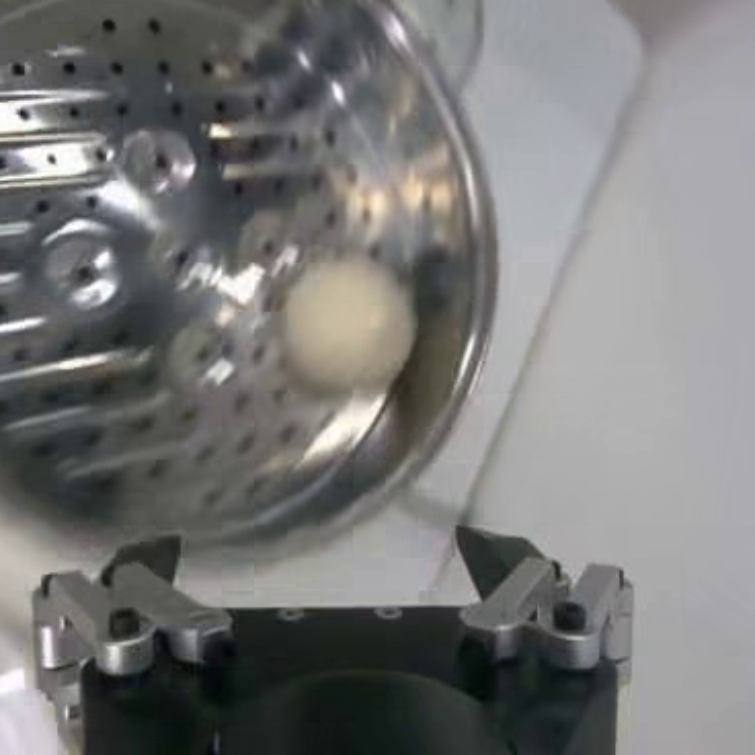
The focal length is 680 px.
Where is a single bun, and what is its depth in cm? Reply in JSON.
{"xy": [349, 323], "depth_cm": 34.1}
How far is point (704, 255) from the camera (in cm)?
51.6
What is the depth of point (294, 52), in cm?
38.0
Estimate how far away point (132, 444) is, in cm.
34.3
